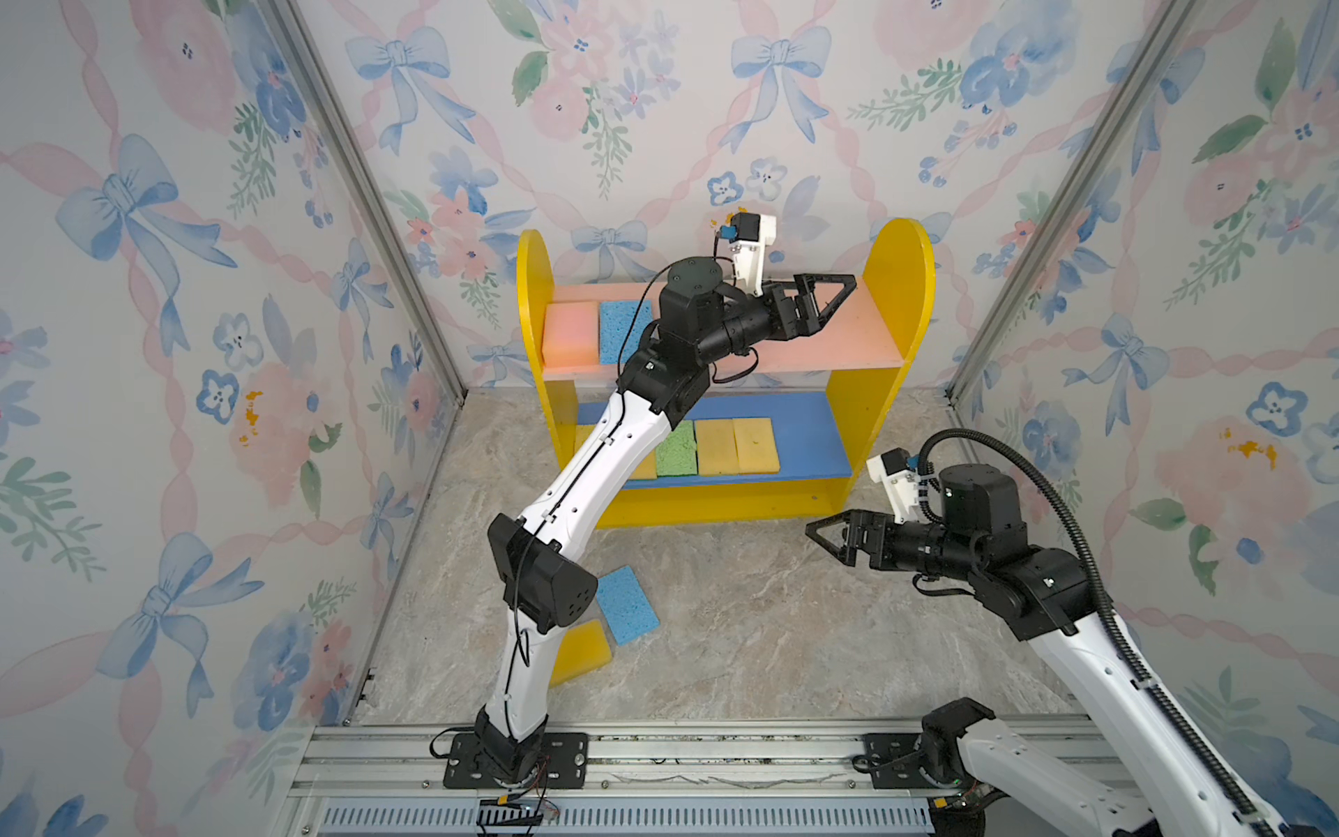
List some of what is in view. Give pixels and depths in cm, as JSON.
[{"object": "small yellow sponge", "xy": [756, 448], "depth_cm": 92.2}, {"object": "pink orange sponge", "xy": [573, 328], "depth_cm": 70.5}, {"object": "pale yellow sponge underneath", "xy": [717, 451], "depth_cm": 91.7}, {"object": "aluminium mounting rail frame", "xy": [647, 775], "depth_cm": 74.6}]
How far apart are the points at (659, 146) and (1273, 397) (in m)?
0.877
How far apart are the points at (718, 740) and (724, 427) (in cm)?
50.3
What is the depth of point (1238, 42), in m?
0.687
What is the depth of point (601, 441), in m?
0.536
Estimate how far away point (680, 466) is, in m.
0.898
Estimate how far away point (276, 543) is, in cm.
68.7
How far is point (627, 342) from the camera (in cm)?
60.3
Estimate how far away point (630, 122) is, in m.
0.833
